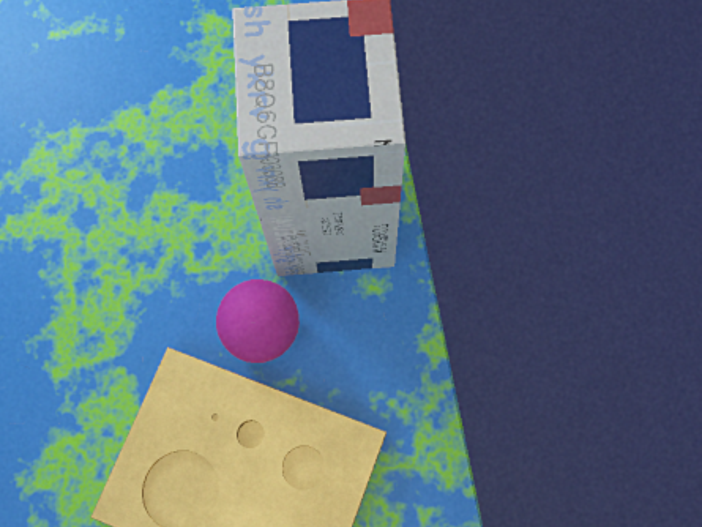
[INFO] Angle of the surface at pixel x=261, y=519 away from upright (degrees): 90
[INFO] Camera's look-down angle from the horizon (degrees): 74
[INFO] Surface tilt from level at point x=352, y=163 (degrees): 90
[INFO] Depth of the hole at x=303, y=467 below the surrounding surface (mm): 5
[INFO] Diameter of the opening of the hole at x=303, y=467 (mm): 28
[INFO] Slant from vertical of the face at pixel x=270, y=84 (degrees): 90
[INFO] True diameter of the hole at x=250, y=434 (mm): 18
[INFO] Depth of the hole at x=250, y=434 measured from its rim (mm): 8
